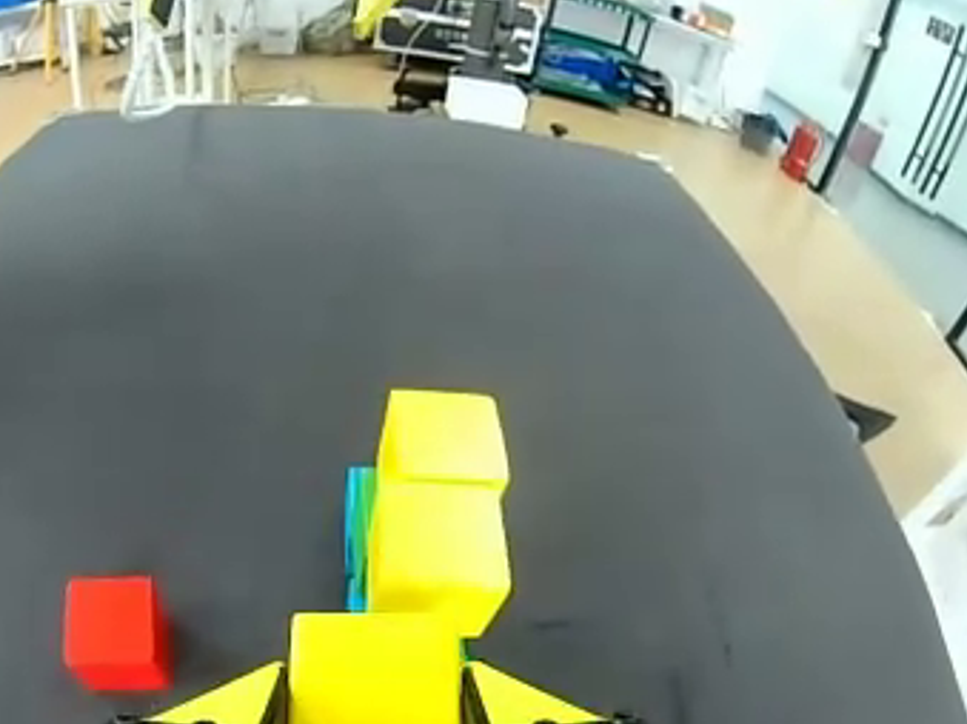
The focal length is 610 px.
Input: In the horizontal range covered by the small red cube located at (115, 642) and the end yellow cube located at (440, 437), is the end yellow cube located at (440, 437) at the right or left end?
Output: right
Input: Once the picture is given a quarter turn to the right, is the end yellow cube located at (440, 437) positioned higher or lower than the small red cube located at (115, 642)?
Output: lower
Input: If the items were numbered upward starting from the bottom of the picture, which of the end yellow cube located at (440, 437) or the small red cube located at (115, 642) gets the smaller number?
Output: the small red cube
